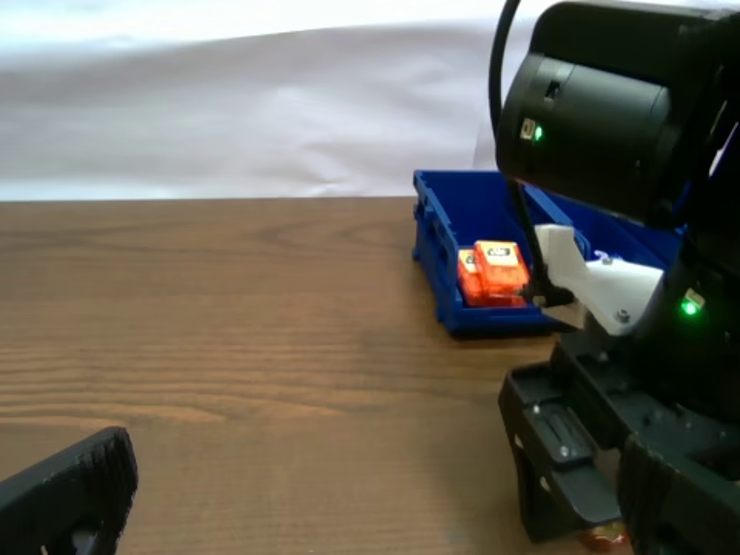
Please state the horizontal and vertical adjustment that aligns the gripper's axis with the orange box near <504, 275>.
90 millimeters right / 96 millimeters down
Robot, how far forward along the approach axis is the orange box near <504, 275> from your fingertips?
283 millimeters
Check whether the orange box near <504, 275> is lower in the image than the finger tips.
no
